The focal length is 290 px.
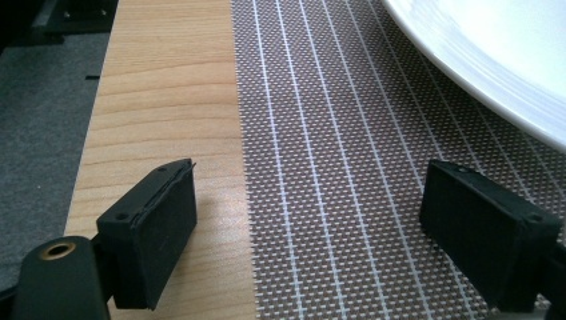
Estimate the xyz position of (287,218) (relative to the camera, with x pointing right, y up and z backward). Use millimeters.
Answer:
(2, -20, -103)

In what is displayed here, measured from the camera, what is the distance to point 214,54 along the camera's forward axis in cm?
14.2

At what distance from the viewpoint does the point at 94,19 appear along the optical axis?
3.854ft

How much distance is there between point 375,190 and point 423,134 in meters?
0.035

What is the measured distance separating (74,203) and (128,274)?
0.061m

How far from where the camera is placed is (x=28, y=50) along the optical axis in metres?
1.110

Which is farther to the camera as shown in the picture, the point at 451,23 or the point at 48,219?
the point at 48,219

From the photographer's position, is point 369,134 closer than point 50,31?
Yes

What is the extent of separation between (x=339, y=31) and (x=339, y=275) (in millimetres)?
119

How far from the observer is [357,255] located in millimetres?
97

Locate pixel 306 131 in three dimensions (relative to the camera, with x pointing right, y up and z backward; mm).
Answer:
(10, 12, -120)

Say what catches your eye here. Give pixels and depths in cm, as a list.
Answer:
- striped placemat (333, 167): 11.3 cm

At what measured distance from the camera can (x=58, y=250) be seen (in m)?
0.060

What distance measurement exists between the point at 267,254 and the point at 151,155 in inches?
2.37

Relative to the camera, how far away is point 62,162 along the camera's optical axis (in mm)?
878

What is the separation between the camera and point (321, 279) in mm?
93

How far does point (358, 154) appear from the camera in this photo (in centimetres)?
11.5

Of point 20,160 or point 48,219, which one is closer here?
point 48,219
